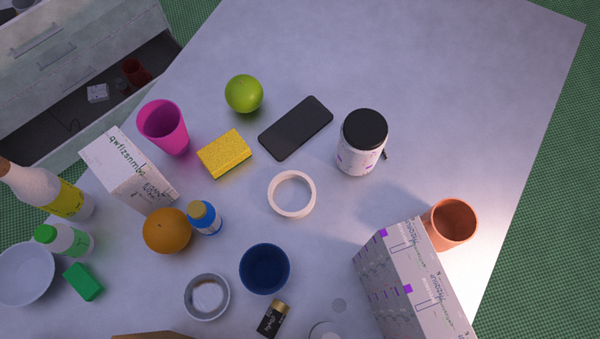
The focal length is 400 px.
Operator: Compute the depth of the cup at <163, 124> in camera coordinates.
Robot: 786 mm
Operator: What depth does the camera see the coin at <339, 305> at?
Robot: 699 mm
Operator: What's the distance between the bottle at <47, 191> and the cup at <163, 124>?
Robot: 239 mm
